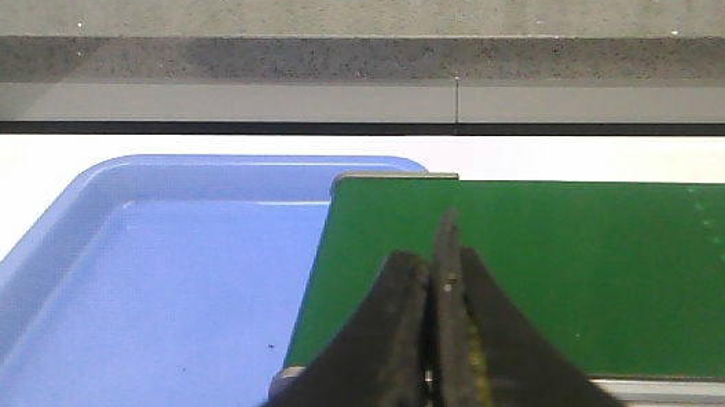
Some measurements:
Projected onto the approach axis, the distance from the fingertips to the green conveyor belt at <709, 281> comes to one hundred ninety-four millimetres.
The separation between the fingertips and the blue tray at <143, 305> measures three hundred fifty-four millimetres.
